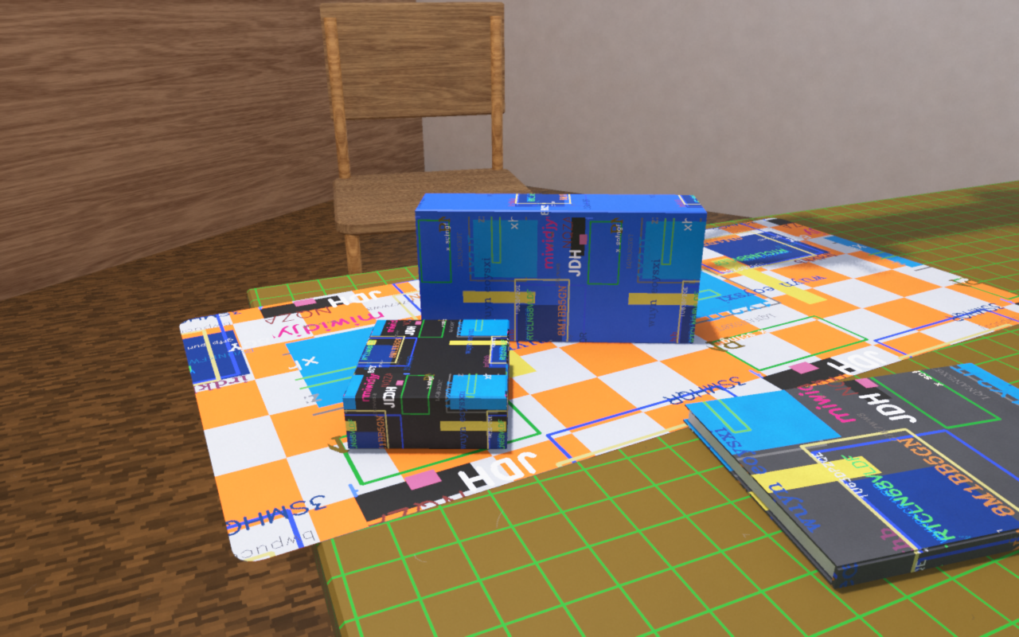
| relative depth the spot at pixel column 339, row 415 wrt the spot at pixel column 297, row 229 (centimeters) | -260 |
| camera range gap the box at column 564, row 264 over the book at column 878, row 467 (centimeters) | 12 |
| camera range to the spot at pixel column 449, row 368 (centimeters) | 37 |
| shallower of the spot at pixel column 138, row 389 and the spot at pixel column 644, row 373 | spot at pixel column 644, row 373 |
